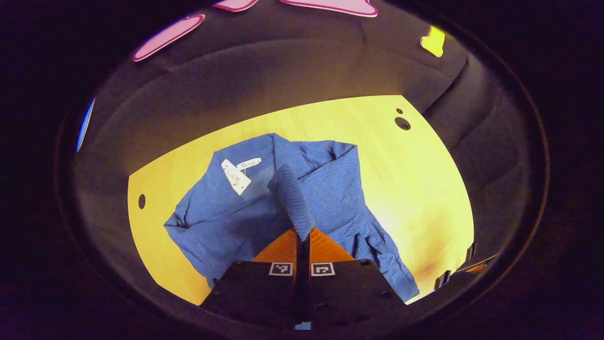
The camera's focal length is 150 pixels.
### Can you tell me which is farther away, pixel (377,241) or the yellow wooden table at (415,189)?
The yellow wooden table at (415,189)

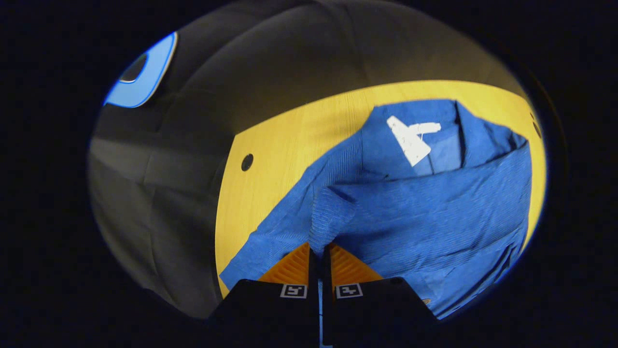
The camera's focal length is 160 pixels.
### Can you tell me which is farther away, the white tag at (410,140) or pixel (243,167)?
Pixel (243,167)

